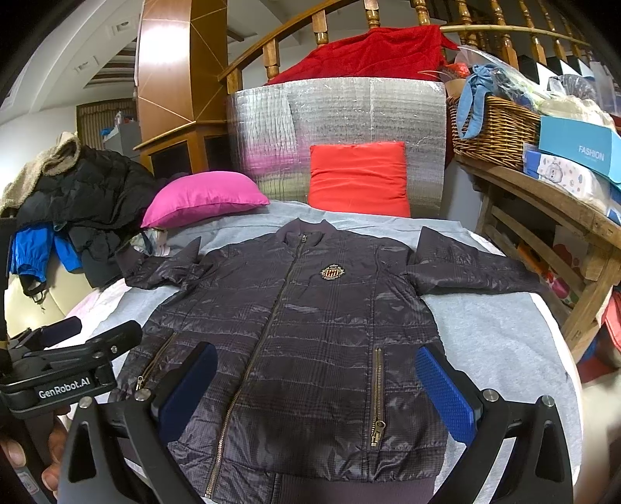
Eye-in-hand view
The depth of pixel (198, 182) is 25.2 inches.
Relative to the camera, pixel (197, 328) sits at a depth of 14.7 inches.
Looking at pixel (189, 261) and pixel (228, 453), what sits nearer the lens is pixel (228, 453).
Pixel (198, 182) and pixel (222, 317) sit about 18.9 inches from each other.
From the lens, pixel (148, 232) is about 27.5 inches away.
